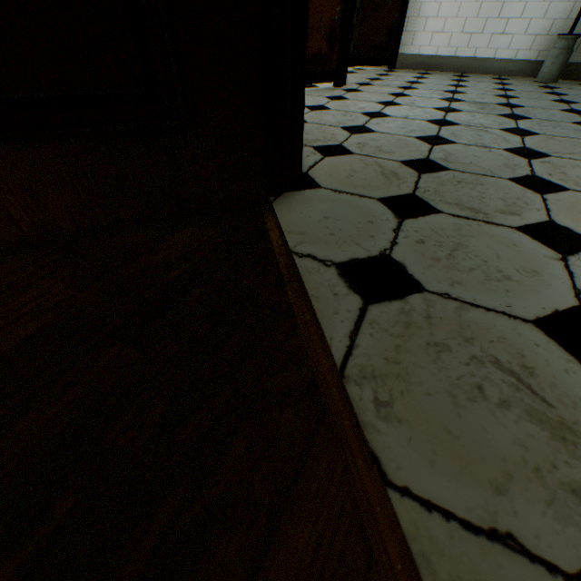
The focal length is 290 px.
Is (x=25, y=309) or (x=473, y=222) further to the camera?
(x=473, y=222)

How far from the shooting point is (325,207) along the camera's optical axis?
940mm

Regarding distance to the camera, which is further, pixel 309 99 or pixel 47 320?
pixel 309 99

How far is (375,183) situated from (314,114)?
111 cm

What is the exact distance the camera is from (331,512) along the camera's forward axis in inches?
13.9

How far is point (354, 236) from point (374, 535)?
65cm

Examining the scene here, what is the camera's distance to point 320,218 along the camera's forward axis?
0.89 m

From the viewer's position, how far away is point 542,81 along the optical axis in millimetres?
3129

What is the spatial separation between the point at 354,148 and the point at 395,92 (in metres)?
1.72

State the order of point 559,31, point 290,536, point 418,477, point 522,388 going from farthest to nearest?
1. point 559,31
2. point 522,388
3. point 418,477
4. point 290,536

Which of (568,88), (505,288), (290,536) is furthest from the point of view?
(568,88)

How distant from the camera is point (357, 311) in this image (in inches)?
23.6

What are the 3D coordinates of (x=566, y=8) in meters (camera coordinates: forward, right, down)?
(3.02, 2.86, -2.93)

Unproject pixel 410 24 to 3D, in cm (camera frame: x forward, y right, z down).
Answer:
(359, 149, -329)

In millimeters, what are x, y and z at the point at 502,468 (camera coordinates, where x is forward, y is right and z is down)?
(391, 285, 240)

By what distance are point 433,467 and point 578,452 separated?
0.21m

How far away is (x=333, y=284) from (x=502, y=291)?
379 millimetres

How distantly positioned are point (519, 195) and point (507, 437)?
0.96m

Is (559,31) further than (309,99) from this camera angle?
Yes

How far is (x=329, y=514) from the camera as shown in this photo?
35cm

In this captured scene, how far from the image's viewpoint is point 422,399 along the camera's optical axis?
462 millimetres

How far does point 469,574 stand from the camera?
32cm

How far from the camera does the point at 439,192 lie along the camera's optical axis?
1034mm
